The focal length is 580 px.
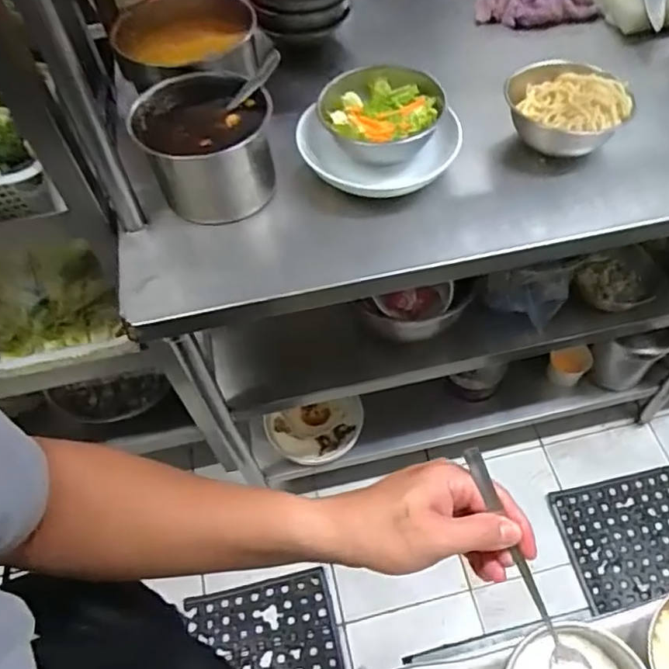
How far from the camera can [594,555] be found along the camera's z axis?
4.382ft

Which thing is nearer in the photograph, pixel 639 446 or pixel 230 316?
pixel 230 316

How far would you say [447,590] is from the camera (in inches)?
51.88

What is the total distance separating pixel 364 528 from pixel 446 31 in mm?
979

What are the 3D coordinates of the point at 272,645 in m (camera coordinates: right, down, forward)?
(-0.139, 0.700, 1.282)

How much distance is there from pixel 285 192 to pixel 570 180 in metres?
0.405

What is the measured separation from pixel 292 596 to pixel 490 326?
792 mm

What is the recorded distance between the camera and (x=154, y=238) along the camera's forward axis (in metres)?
0.818

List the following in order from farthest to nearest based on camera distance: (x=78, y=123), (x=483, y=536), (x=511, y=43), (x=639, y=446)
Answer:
1. (x=639, y=446)
2. (x=511, y=43)
3. (x=78, y=123)
4. (x=483, y=536)

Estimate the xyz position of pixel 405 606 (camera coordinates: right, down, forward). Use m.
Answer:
(0.164, 0.630, 1.305)

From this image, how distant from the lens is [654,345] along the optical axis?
124.9cm

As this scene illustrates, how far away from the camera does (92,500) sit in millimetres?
399

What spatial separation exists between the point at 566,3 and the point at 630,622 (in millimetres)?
998

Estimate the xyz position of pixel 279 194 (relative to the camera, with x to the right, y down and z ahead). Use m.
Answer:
(-0.074, -0.193, 0.831)

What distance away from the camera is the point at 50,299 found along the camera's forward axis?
3.471 feet

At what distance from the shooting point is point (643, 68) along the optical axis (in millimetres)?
999

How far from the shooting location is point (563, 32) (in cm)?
103.8

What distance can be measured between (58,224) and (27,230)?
0.142ft

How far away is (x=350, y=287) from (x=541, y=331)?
47.8 centimetres

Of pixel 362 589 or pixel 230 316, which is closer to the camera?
pixel 230 316

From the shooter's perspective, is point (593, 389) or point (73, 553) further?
point (593, 389)

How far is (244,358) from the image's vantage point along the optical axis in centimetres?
121.4

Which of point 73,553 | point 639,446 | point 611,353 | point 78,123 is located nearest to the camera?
point 73,553
